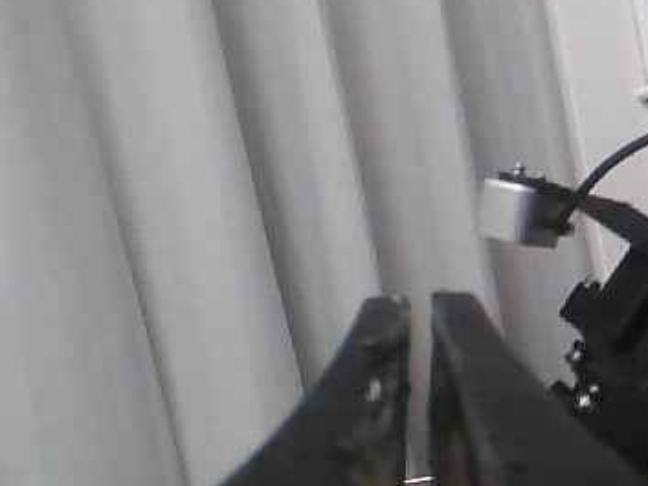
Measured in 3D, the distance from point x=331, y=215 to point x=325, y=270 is 2.0 in.
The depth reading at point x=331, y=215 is 31.7 in.
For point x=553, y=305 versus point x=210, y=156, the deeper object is point x=553, y=305.
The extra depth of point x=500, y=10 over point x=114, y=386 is 9.1 in.
